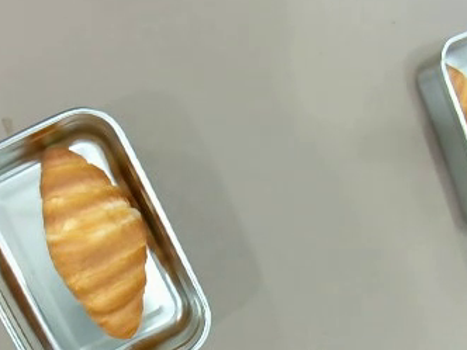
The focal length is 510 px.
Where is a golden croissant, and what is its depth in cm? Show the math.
Pixel: (94, 229)
Edges: (87, 162), (106, 334)
Apparent size = √((106 − 87)² + (334 − 162)²) = 173 px
Physical size ≈ 12.3 cm
Distance = focal length × physical size ÷ apparent size = 510 × 12.3 ÷ 173 = 36.3 cm
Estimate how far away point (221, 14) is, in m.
0.387
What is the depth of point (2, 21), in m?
0.364
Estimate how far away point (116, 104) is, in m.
0.379
